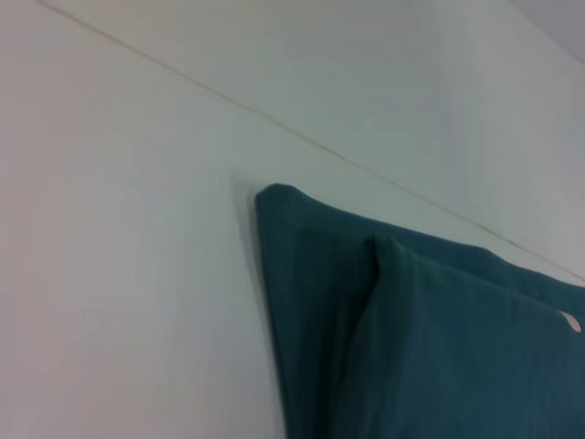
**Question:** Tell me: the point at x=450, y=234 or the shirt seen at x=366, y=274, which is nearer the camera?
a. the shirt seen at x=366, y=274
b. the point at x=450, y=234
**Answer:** a

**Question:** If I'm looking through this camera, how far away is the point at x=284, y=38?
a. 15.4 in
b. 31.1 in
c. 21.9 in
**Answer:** a

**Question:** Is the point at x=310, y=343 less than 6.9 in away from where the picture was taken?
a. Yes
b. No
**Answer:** b

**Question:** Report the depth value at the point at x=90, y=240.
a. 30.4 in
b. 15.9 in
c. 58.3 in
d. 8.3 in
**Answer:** d

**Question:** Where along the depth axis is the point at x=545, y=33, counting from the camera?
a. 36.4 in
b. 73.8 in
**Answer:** a

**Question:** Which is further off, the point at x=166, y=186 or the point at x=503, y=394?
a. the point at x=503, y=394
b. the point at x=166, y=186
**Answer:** a

